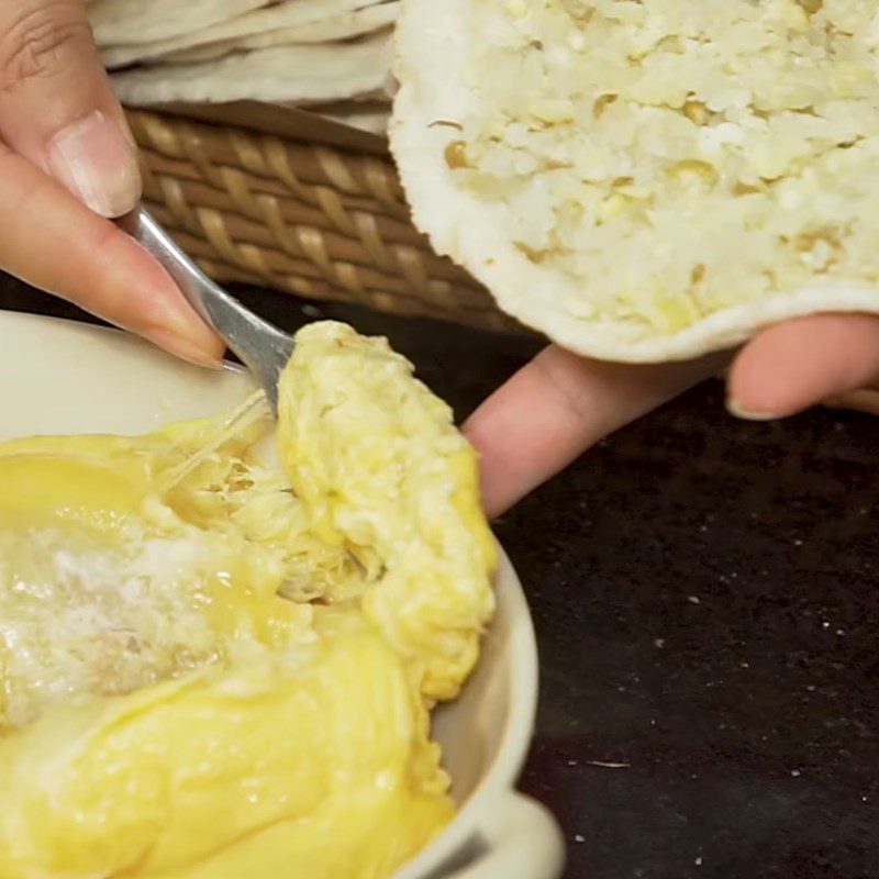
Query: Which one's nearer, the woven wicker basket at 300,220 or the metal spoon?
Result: The metal spoon
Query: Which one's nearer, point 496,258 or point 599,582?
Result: Point 496,258
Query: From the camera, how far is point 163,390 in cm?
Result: 30.4 cm
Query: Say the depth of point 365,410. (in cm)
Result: 26.9 cm
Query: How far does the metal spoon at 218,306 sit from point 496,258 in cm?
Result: 4.8 cm
